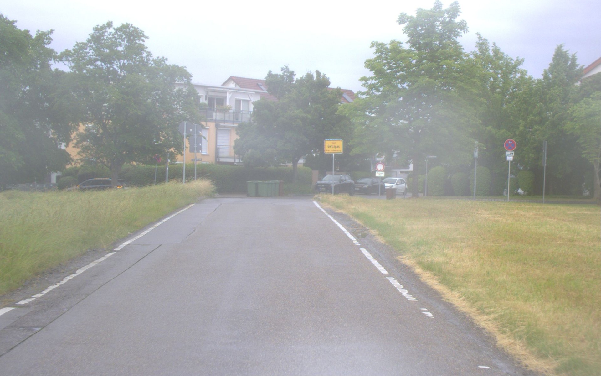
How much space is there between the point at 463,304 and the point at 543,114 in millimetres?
58007

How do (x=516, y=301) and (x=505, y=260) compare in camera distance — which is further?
(x=505, y=260)

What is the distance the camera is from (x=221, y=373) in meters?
8.10

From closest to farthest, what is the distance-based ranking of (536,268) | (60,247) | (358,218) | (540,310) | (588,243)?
(540,310)
(536,268)
(60,247)
(588,243)
(358,218)

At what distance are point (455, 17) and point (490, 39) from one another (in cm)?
2056

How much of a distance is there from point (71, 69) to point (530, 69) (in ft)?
96.2

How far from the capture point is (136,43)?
2392 inches

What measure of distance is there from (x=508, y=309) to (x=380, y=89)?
43520 mm

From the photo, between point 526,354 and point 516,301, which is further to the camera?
point 516,301

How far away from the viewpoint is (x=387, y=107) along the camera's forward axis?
5435 centimetres

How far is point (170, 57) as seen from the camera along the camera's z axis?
62421 millimetres

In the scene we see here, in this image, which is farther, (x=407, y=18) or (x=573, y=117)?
(x=573, y=117)

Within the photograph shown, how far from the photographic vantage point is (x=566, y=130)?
6047cm

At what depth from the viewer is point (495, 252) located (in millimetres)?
18486

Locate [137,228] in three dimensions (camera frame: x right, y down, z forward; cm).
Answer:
(-390, 107, 2598)

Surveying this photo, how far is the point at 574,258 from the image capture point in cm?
1704

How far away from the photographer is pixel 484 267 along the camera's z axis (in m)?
16.4

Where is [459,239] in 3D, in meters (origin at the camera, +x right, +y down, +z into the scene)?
(3.29, 1.11, 21.87)

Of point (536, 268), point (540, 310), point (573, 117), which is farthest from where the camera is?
point (573, 117)

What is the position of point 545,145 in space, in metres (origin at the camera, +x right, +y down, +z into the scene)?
(14.19, -2.21, 61.71)

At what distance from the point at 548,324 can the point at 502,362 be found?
1680 millimetres

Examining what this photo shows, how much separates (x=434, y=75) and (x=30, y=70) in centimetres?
2082

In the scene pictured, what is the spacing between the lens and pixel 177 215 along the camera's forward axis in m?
31.8
